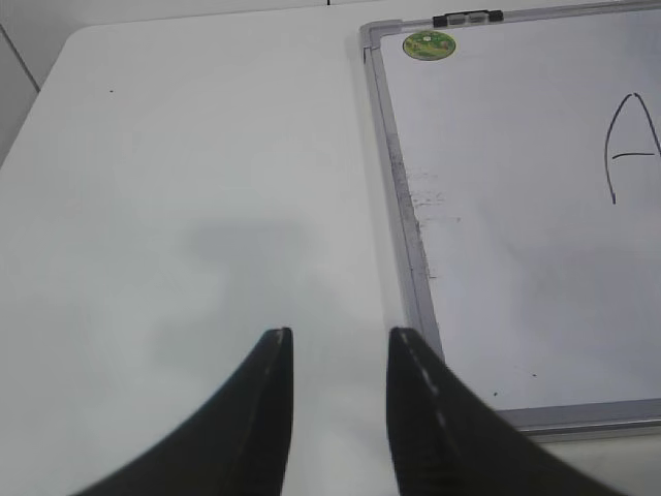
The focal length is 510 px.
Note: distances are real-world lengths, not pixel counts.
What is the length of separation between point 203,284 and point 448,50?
1.136 ft

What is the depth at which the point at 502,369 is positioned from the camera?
31.7cm

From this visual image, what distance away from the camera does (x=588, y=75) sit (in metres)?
0.48

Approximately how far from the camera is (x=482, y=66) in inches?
19.86

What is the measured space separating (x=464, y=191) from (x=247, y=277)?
0.18 metres

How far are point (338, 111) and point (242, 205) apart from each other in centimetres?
14.1

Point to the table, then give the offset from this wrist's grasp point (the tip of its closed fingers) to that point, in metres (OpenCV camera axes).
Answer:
[186, 206], offset (-0.124, -0.056, 0.307)

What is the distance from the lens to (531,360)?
0.32 metres

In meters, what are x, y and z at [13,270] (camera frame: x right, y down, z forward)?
(-0.245, 0.030, 0.397)

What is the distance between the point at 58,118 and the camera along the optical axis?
513 mm

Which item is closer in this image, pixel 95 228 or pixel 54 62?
pixel 95 228

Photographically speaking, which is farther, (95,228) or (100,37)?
(100,37)

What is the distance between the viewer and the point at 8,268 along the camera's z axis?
399 millimetres

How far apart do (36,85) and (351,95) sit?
0.42 m

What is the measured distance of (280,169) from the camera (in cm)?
44.7

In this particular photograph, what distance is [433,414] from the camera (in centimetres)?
8.1

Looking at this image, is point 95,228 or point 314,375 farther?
point 95,228

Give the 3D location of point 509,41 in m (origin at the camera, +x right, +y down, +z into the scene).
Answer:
(0.184, -0.195, 0.527)
